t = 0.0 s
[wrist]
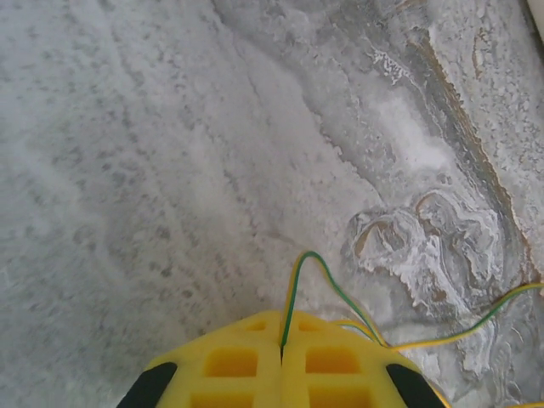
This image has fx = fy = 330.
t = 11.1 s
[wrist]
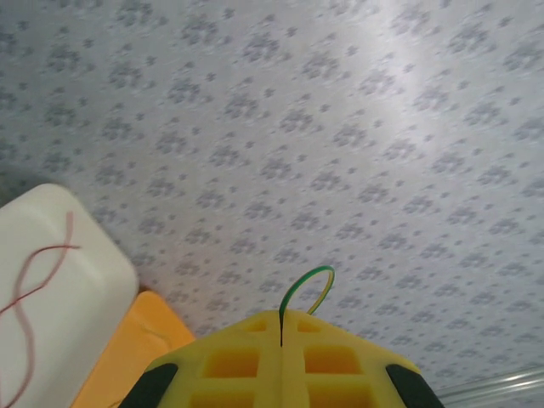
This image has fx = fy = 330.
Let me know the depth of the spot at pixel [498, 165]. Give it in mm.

547 mm

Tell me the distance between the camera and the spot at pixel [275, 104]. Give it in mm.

501 mm

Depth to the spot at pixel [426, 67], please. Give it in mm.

471 mm

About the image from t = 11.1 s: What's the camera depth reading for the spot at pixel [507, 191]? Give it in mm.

570 mm

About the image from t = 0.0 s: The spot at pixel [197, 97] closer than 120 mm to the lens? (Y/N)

Y

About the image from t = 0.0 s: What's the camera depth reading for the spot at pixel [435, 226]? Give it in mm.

119 mm

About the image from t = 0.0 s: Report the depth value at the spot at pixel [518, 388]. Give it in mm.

157 mm

